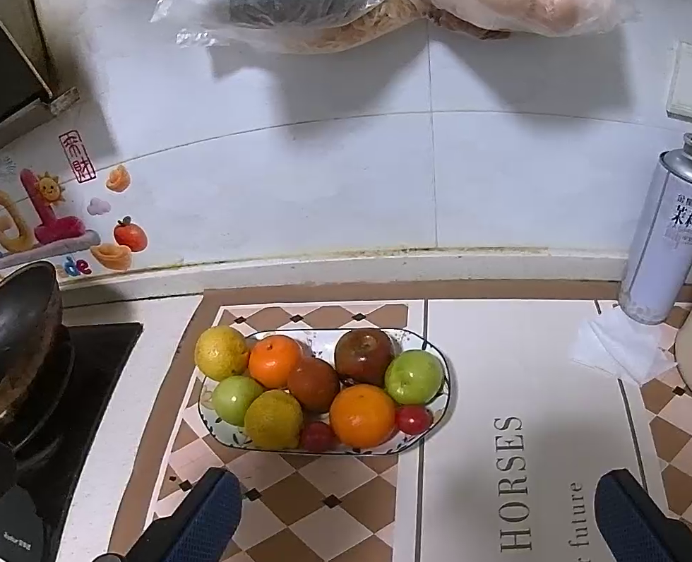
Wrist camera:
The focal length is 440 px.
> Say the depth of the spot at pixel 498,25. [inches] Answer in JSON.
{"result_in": 11.5}
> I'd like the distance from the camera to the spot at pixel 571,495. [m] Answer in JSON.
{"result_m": 0.329}
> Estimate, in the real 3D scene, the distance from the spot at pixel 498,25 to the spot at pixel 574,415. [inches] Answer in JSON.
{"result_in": 15.0}
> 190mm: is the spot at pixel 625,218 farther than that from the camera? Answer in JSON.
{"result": true}
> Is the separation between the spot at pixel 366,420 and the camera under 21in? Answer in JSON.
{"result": true}
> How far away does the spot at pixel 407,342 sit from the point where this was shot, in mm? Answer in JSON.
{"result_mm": 476}
